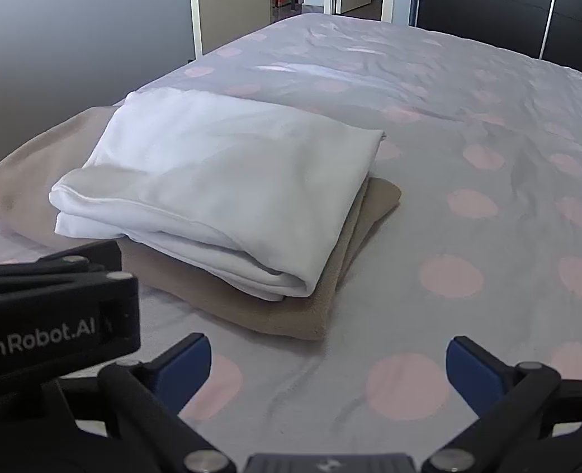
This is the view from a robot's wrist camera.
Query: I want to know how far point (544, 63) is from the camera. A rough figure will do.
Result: 106 cm
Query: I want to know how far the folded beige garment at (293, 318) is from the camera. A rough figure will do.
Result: 35 cm
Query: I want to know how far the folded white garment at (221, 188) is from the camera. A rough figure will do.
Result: 38 cm
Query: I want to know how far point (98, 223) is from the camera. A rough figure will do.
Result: 38 cm
